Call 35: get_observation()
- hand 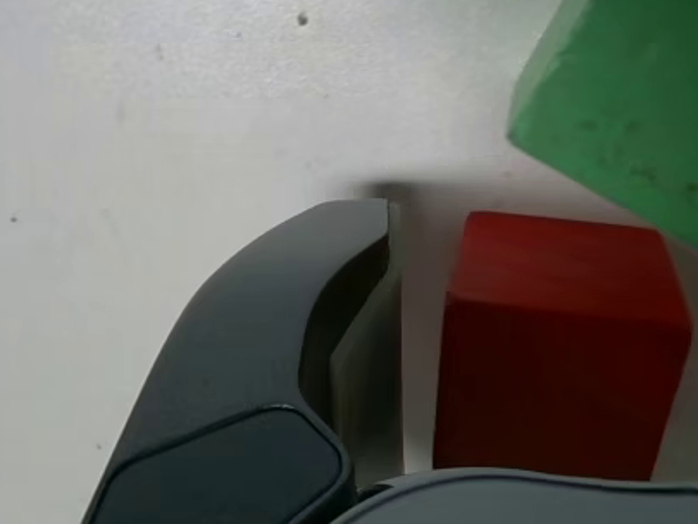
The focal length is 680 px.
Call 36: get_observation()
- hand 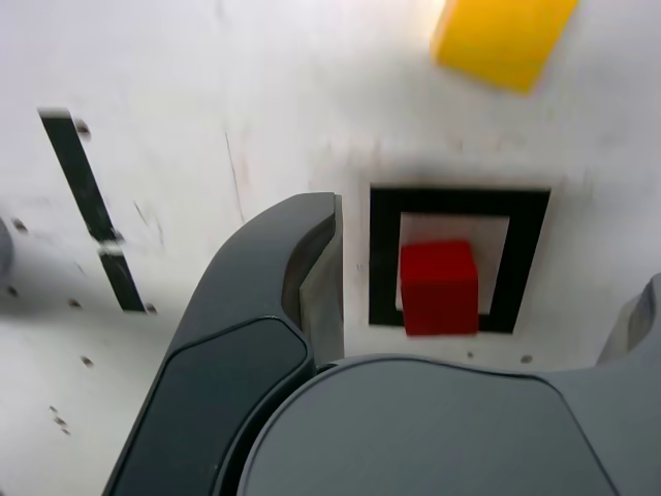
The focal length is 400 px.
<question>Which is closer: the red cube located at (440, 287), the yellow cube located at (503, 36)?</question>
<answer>yellow cube</answer>
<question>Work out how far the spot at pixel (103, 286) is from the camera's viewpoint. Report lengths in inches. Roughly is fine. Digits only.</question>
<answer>12</answer>
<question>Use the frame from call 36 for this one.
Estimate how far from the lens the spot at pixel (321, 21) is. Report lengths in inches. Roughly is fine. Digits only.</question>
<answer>7</answer>
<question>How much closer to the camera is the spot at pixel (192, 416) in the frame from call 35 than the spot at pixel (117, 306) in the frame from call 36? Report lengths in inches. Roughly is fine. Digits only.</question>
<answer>9</answer>
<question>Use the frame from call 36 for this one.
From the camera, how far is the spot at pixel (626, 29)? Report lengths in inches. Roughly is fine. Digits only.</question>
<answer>7</answer>
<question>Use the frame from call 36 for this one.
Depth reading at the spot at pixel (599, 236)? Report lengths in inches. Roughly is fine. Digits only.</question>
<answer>9</answer>
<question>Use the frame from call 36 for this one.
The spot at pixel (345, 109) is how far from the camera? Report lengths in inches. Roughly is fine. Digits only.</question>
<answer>8</answer>
